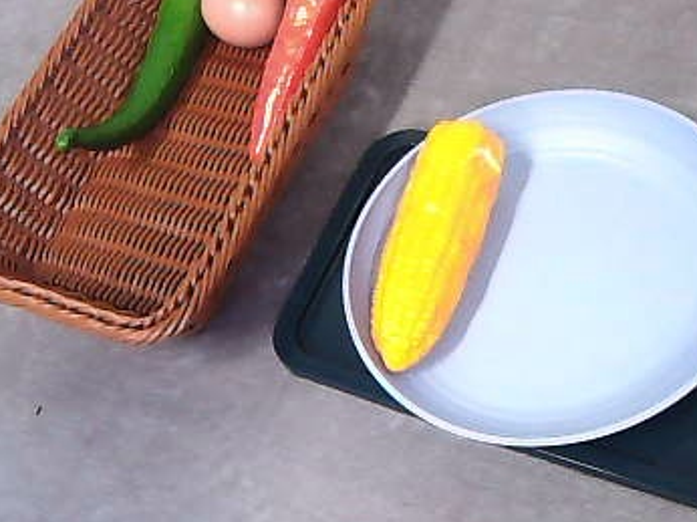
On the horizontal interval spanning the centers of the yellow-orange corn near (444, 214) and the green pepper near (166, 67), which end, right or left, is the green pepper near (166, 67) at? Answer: Left
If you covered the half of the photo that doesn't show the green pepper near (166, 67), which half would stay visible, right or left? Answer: Left
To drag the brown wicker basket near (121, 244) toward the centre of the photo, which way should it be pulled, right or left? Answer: Right
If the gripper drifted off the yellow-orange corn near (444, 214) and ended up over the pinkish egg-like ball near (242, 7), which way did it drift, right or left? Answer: Left
